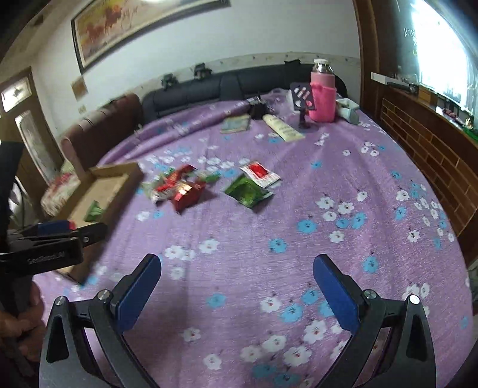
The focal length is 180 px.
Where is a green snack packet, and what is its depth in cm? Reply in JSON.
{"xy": [244, 190], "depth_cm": 26.9}
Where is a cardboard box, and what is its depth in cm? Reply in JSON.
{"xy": [112, 186], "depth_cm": 38.6}
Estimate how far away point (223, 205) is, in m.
0.285
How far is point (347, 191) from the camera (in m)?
0.253
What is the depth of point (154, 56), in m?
1.249
